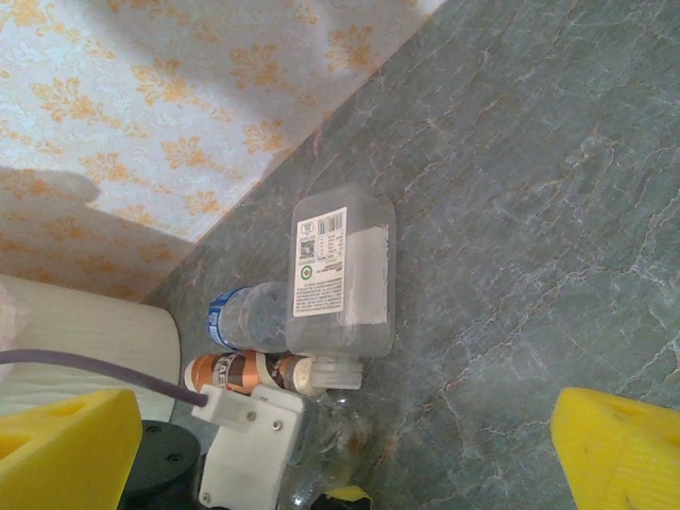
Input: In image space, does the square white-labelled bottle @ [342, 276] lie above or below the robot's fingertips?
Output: above
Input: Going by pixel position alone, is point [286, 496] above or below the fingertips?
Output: below
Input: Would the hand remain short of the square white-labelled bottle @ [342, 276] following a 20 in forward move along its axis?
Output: no
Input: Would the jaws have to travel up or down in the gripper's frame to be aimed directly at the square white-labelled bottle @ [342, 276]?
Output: down
